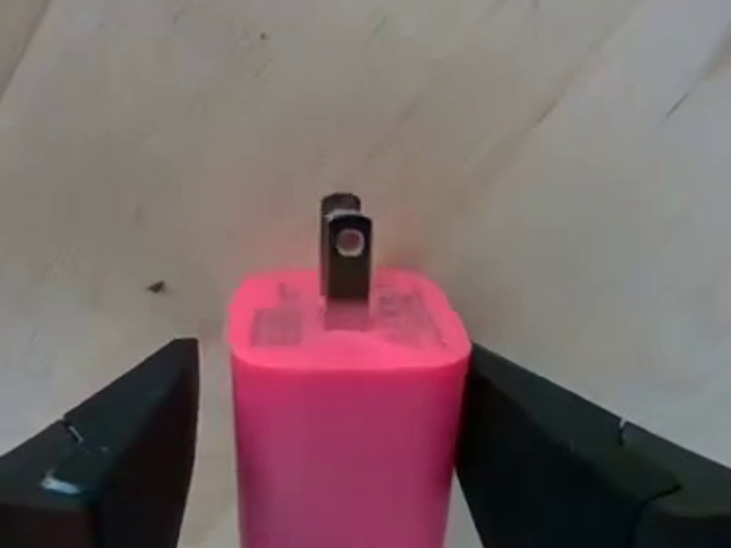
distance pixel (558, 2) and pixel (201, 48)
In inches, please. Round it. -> 2 in
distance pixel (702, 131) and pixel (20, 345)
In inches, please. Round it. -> 5 in
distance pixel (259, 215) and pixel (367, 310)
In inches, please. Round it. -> 1 in
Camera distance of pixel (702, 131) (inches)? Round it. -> 4 in
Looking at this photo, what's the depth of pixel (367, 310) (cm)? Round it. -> 9 cm
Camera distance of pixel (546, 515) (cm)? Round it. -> 8 cm
